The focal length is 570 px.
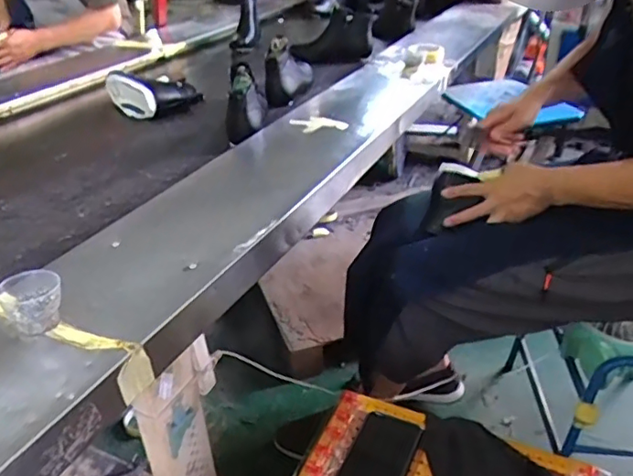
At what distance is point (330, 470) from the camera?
0.733 m

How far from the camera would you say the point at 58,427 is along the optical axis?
516 millimetres

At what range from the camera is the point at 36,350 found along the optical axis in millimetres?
608

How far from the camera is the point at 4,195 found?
1.023m

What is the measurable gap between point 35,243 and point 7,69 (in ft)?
3.830

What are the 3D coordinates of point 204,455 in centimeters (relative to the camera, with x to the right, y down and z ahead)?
(-19.6, 37.9, 99.6)

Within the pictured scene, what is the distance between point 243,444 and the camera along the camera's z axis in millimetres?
1395

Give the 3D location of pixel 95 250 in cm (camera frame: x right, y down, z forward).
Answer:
(-29.9, 1.7, 77.1)

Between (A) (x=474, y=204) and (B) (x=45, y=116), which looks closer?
(A) (x=474, y=204)

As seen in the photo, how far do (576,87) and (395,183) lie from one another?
1597 millimetres

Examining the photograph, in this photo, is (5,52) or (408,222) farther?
(5,52)

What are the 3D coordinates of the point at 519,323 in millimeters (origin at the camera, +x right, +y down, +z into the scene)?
(365, 154, 1027)

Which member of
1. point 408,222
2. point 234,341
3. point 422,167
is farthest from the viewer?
point 422,167

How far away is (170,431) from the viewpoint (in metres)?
0.891

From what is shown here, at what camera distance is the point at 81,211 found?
950 millimetres

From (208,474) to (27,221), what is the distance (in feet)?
1.756

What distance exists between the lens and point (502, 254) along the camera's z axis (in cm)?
96.1

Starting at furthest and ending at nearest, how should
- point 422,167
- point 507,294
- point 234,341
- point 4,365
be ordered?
point 422,167, point 234,341, point 507,294, point 4,365

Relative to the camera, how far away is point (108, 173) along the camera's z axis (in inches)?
42.10

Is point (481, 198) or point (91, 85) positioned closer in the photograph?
point (481, 198)

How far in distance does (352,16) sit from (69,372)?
1442mm

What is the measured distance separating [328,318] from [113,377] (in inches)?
42.19

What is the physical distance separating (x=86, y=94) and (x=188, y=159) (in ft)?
1.999
